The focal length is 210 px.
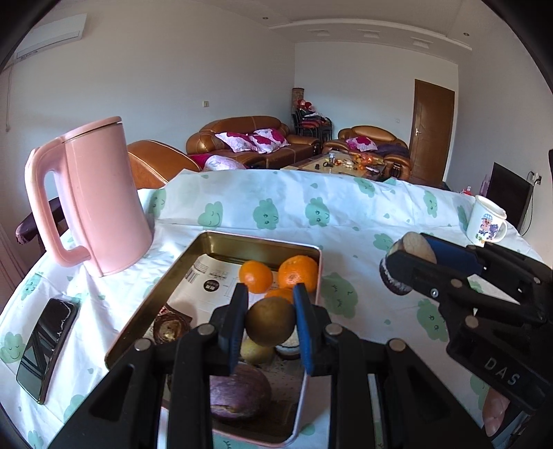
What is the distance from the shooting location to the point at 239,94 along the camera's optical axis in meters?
2.773

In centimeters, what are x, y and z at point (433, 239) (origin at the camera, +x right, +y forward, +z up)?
(11.6, 11.7, -0.2)

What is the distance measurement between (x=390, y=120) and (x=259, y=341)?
457.2 centimetres

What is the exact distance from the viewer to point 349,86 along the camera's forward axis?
10.773 ft

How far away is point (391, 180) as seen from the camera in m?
0.433

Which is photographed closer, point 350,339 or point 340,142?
point 350,339

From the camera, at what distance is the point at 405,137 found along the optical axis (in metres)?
3.222

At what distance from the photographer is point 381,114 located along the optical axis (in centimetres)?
325.6

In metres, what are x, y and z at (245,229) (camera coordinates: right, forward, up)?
(-0.042, 0.353, 0.011)

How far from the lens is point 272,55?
2.945m

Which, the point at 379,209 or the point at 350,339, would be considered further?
the point at 379,209

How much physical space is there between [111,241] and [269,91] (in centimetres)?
408.9

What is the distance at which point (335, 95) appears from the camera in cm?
353.5

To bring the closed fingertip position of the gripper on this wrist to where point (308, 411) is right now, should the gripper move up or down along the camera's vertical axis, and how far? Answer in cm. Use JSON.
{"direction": "down", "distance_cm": 10.7}

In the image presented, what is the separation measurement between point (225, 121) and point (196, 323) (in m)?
2.956

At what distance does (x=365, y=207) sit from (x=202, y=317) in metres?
0.345

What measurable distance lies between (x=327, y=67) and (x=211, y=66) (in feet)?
8.548

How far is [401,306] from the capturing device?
0.209 m

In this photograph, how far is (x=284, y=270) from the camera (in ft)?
0.724

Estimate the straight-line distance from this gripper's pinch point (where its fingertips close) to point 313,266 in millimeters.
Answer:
99

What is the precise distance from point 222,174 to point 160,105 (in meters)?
2.343

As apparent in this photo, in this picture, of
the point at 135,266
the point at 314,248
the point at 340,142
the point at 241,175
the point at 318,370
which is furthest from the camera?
the point at 340,142

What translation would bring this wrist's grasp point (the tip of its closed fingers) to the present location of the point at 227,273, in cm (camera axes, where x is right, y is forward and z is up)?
(-5.4, 13.0, -1.2)

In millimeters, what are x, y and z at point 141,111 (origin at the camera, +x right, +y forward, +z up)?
(-1416, 1704, 1372)

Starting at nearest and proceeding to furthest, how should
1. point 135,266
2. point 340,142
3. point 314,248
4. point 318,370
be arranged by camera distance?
point 318,370 < point 314,248 < point 135,266 < point 340,142

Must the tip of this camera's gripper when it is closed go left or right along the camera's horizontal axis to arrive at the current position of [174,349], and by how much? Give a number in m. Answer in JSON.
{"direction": "left", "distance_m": 0.038}

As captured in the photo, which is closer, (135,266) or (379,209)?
(135,266)
